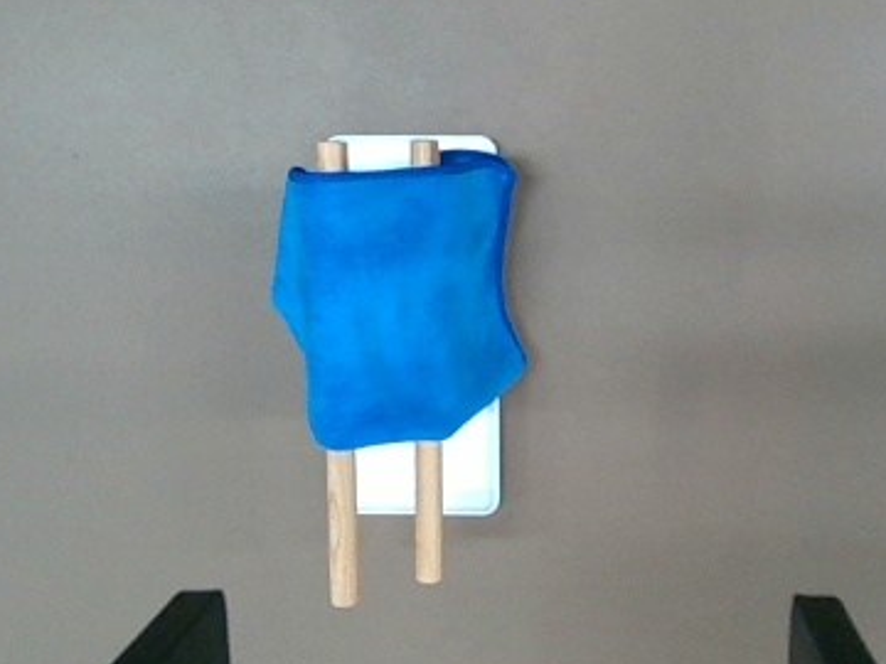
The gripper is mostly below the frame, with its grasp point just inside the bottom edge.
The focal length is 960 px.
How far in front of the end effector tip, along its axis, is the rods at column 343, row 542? 32.3 cm more.
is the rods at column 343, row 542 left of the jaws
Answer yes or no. Yes.
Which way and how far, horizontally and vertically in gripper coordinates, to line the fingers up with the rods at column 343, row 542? Shift 10.7 cm to the left and 9.6 cm down.
